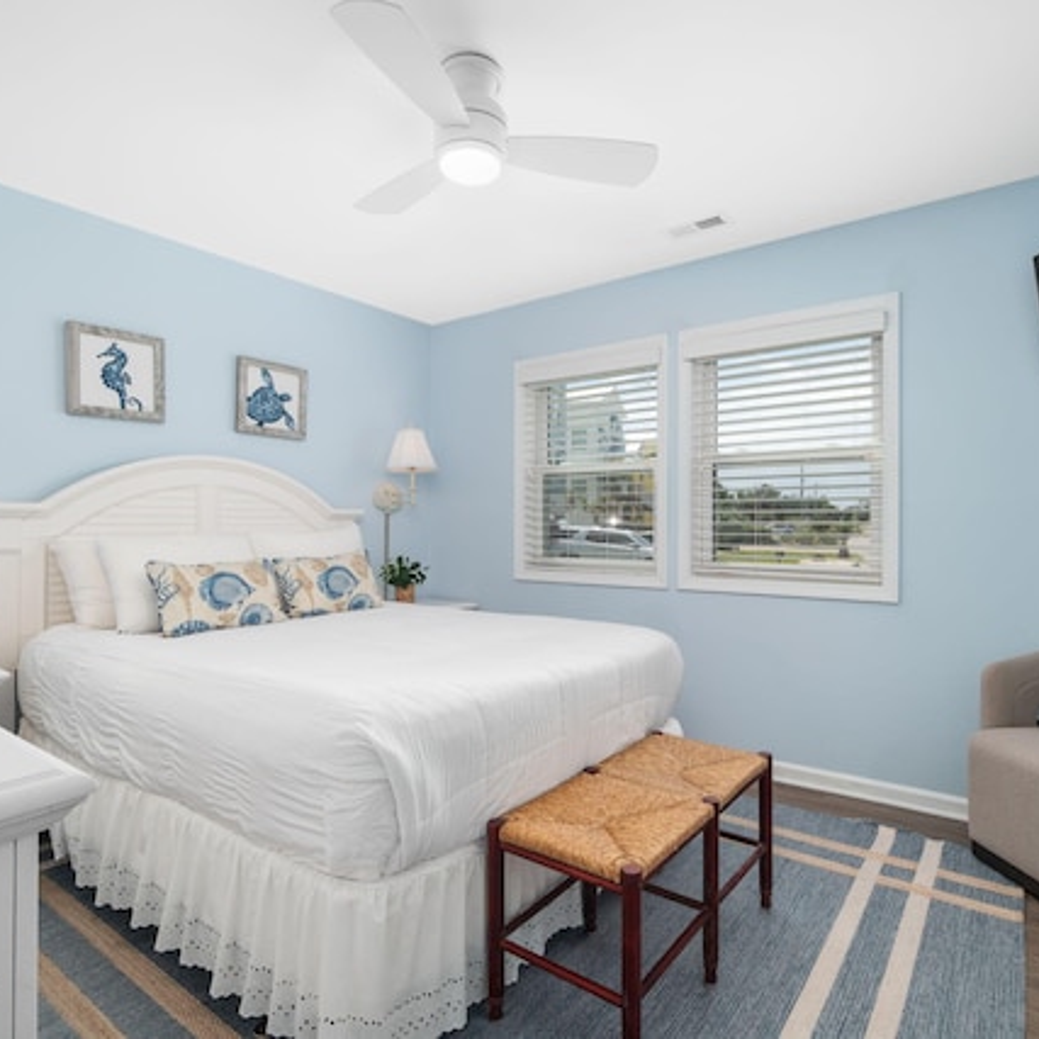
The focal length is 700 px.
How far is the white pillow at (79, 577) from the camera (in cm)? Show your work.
Endpoints: (71, 536), (98, 628)
Physical size ≈ 38.8 cm
Size in the image = √((98 − 71)² + (628 − 536)²) = 96 px
Distance from the camera = focal length × physical size / size in the image = 700 × 38.8 / 96 = 282.9 cm
